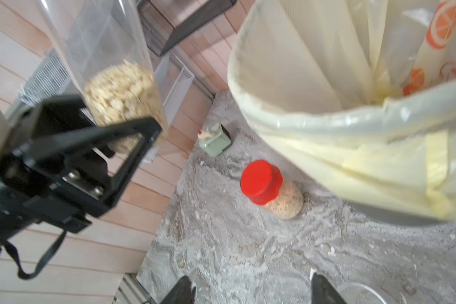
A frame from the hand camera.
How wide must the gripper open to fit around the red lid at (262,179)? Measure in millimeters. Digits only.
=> 71
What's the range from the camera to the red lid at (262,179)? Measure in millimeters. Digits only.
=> 328
